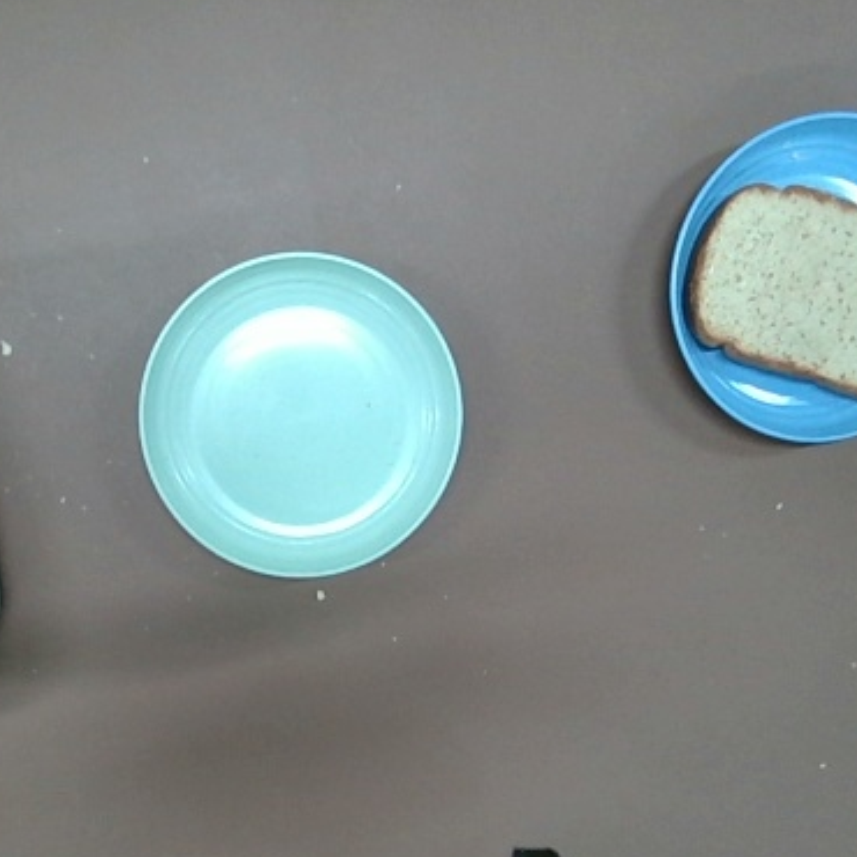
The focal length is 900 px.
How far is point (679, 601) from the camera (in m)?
0.608
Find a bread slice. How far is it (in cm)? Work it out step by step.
Location: (804, 276)
Endpoints: (778, 369), (829, 196)
Size in the image = √((829 - 778)² + (369 - 196)²) = 180 px
Physical size ≈ 10.9 cm
Distance from the camera = focal length × physical size / size in the image = 900 × 10.9 / 180 = 54.5 cm
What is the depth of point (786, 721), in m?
0.626
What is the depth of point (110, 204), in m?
0.552
